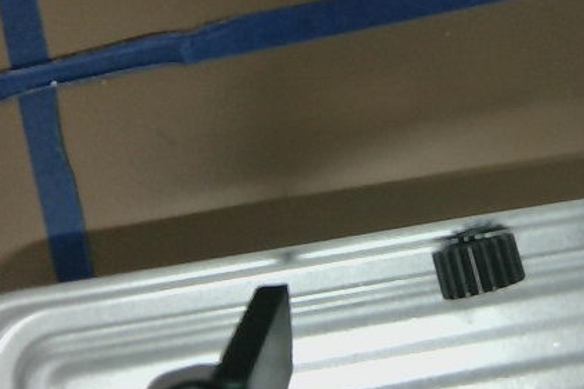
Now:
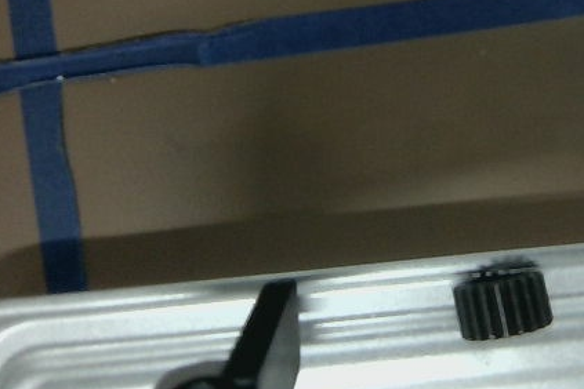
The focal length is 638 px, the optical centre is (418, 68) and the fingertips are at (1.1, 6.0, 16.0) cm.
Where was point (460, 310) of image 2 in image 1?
[439, 273]
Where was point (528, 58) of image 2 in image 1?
[490, 36]
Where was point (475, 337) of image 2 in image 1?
[453, 296]
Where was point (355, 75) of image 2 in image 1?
[330, 62]
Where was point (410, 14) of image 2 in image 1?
[378, 2]
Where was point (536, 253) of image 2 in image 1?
[509, 216]
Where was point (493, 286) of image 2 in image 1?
[467, 248]
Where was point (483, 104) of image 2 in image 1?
[452, 81]
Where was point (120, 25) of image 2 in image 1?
[106, 31]
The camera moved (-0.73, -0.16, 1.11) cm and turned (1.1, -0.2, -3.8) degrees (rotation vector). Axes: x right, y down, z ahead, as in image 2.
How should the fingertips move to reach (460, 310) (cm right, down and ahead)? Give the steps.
In image 1: (439, 273)
Lens distortion: small
With the camera's turn undone = (439, 273) rotated by (-1.1, 0.2, 3.8) degrees = (427, 288)
Parallax in x = 427 - 460 = -33 px
Pixels from centre = 427 - 418 = 9 px
Depth = (focal length * move right - pixels from centre * move ahead) / parallax = (638 * (-0.73) - 9 * 1.11) / (-33) = (-465.74 - 9.99) / (-33) = -475.73 / (-33) = 14.4 cm
Right of the camera = (x - centre x) * depth / focal length = (460 - 418) * 14.4 / 638 = 0.9 cm
Down from the camera = (y - centre y) * depth / focal length = (310 - 68) * 14.4 / 638 = 5.5 cm
Offset = (right, down, depth) - fingertips = (0.9, 5.5, 14.4) - (1.1, 6.0, 16.0) = (-0.2, -0.5, -1.6) cm
Is that point where the fingertips would close? yes
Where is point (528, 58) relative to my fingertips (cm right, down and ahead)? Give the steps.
In image 1: (490, 36)
Lens distortion: small
With the camera's turn undone = (490, 36) rotated by (-1.1, 0.2, 3.8) degrees = (494, 53)
Parallax in x = 494 - 528 = -34 px
Pixels from centre = 494 - 418 = 76 px
Depth = (focal length * move right - pixels from centre * move ahead) / parallax = (638 * (-0.73) - 76 * 1.11) / (-34) = (-465.74 - 84.36) / (-34) = -550.1 / (-34) = 16.2 cm
Right of the camera = (x - centre x) * depth / focal length = (528 - 418) * 16.2 / 638 = 2.8 cm
Down from the camera = (y - centre y) * depth / focal length = (58 - 68) * 16.2 / 638 = -0.3 cm
Offset = (right, down, depth) - fingertips = (2.8, -0.3, 16.2) - (1.1, 6.0, 16.0) = (1.7, -6.3, 0.2) cm
Is that point where the fingertips would close? no
